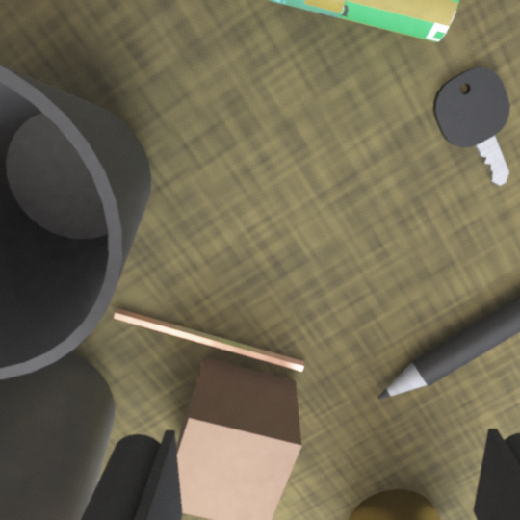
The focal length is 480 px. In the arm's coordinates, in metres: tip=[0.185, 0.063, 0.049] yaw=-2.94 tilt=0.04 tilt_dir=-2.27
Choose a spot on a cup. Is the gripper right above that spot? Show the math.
Cup: at (29, 443)
Where the gripper would land: (301, 293)
Gap right in the image ≈ -0.088 m
Gap up in the image ≈ -0.024 m
Image right, in the arm's axes = (cos(yaw), sin(yaw)) = (cos(-2.94), sin(-2.94)) = (-0.980, -0.200)
Image up, in the arm's axes = (-sin(yaw), cos(yaw)) = (0.200, -0.980)
Move = gap right × image right + gap up × image up = -0.088 × (-0.980, -0.200) + (-0.024) × (0.200, -0.980) = (0.081, 0.041) m
Goal = tip + move = (0.185, 0.063) + (0.081, 0.041) = (0.266, 0.104) m
Distance to move = √(0.081² + 0.041²) = 0.091 m
Lined up (within 0.02 m)? 0.091 ≥ 0.02, so no
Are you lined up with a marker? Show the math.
Marker: at (480, 337)
Where the gripper would land: (301, 293)
Gap right in the image ≈ 0.073 m
Gap up in the image ≈ -0.016 m
Image right, in the arm's axes = (cos(yaw), sin(yaw)) = (cos(-2.94), sin(-2.94)) = (-0.980, -0.200)
Image up, in the arm's axes = (-sin(yaw), cos(yaw)) = (0.200, -0.980)
Move = gap right × image right + gap up × image up = 0.073 × (-0.980, -0.200) + (-0.016) × (0.200, -0.980) = (-0.075, 0.001) m
Goal = tip + move = (0.185, 0.063) + (-0.075, 0.001) = (0.110, 0.064) m
Distance to move = √((-0.075)² + 0.001²) = 0.075 m
Lined up (within 0.02 m)? 0.075 ≥ 0.02, so no
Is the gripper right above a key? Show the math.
Key: at (475, 116)
Where the gripper would land: (301, 293)
Gap right in the image ≈ 0.063 m
Gap up in the image ≈ 0.072 m
Image right, in the arm's axes = (cos(yaw), sin(yaw)) = (cos(-2.94), sin(-2.94)) = (-0.980, -0.200)
Image up, in the arm's axes = (-sin(yaw), cos(yaw)) = (0.200, -0.980)
Move = gap right × image right + gap up × image up = 0.063 × (-0.980, -0.200) + 0.072 × (0.200, -0.980) = (-0.047, -0.083) m
Goal = tip + move = (0.185, 0.063) + (-0.047, -0.083) = (0.138, -0.020) m
Distance to move = √((-0.047)² + (-0.083)²) = 0.095 m
Lined up (within 0.02 m)? 0.095 ≥ 0.02, so no
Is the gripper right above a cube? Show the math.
Cube: at (237, 443)
Where the gripper would land: (301, 293)
Gap right in the image ≈ -0.026 m
Gap up in the image ≈ -0.041 m
Image right, in the arm's axes = (cos(yaw), sin(yaw)) = (cos(-2.94), sin(-2.94)) = (-0.980, -0.200)
Image up, in the arm's axes = (-sin(yaw), cos(yaw)) = (0.200, -0.980)
Move = gap right × image right + gap up × image up = -0.026 × (-0.980, -0.200) + (-0.041) × (0.200, -0.980) = (0.017, 0.045) m
Goal = tip + move = (0.185, 0.063) + (0.017, 0.045) = (0.202, 0.108) m
Distance to move = √(0.017² + 0.045²) = 0.048 m
Lined up (within 0.02 m)? 0.048 ≥ 0.02, so no
